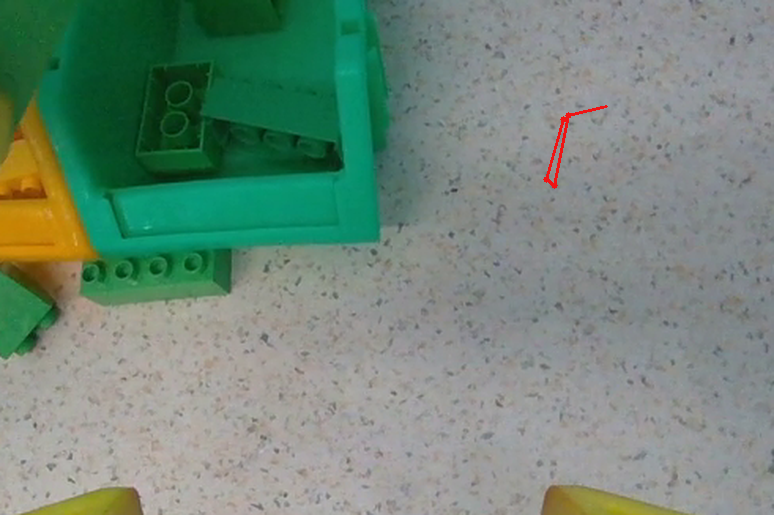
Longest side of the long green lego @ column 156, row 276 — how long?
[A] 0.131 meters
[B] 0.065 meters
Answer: [B] 0.065 meters
